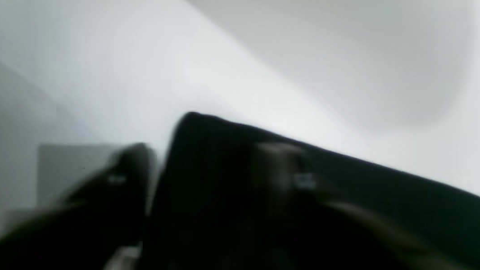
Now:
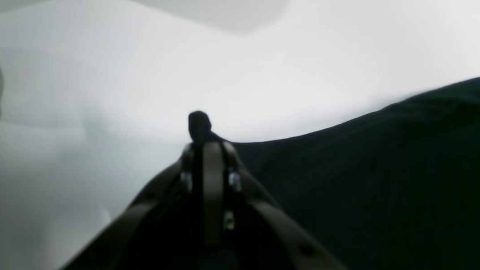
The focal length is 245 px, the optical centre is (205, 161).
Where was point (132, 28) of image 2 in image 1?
[162, 53]
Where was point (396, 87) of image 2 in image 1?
out of view
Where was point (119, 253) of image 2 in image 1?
on the gripper
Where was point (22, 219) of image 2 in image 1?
out of view
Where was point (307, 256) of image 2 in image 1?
on the gripper
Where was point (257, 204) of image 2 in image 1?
on the gripper
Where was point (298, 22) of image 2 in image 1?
[477, 149]
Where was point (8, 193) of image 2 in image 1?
out of view
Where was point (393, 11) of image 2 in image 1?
out of view
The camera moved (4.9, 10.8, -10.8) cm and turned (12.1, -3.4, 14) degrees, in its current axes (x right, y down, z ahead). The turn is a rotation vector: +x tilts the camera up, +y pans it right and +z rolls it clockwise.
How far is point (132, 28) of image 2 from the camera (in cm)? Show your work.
Match in image 1: (162, 53)
Lens distortion: small
Corrected for the turn = (162, 53) rotated by (-12.1, 3.4, -14) degrees = (162, 121)
Disparity in y = 121 - 28 = 93 px
Pixels from centre = 121 - 161 = -40 px
Depth = (focal length · move down - pixels from centre · move ahead) / disparity = (245 · 10.8 - (-40) · (-10.8)) / 93 = (2646 - 432) / 93 = 2214 / 93 = 23.8 cm
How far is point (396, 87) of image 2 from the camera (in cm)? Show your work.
Match in image 1: out of view, so can't triangulate
Depth by eye ≈ 19.1 cm
